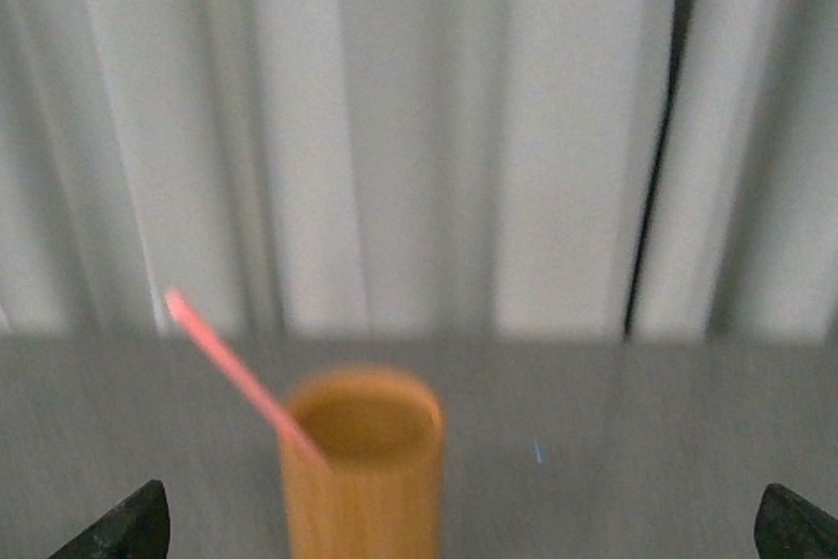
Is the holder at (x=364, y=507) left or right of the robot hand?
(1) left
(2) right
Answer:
1
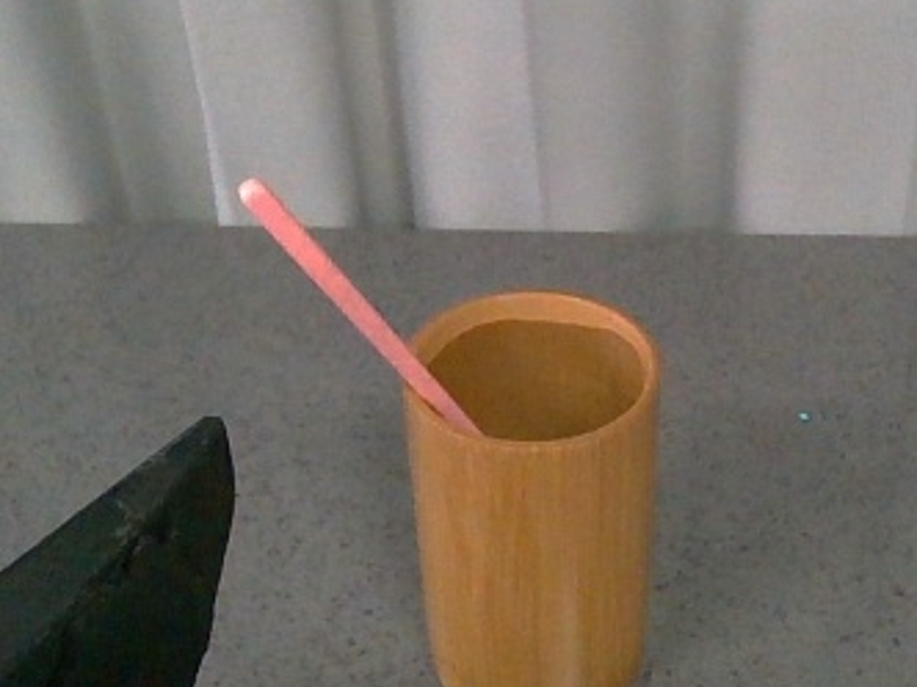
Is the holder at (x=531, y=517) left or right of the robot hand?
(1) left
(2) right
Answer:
1
